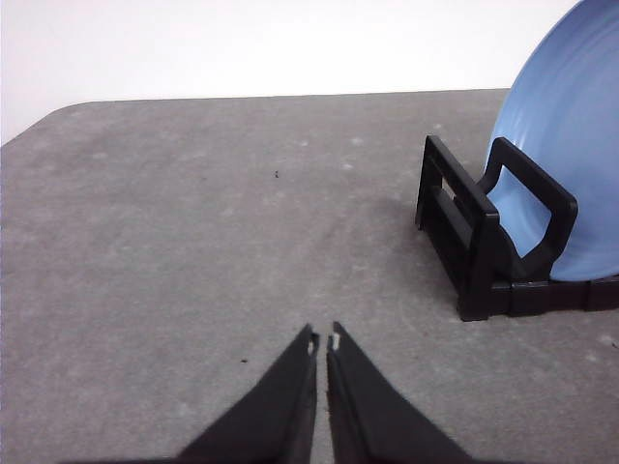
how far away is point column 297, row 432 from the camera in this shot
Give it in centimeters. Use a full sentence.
The distance from the camera to point column 297, row 432 is 7.7 centimeters.
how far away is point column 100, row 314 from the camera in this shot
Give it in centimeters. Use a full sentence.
The distance from the camera to point column 100, row 314 is 29.5 centimeters.
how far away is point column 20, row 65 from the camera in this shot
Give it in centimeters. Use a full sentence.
The distance from the camera to point column 20, row 65 is 67.5 centimeters.
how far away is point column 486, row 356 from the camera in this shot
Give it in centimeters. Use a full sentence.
The distance from the camera to point column 486, row 356 is 25.8 centimeters.
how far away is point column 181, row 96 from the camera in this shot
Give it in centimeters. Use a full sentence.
The distance from the camera to point column 181, row 96 is 70.6 centimeters.
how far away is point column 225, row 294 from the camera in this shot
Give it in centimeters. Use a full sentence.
The distance from the camera to point column 225, row 294 is 30.8 centimeters.
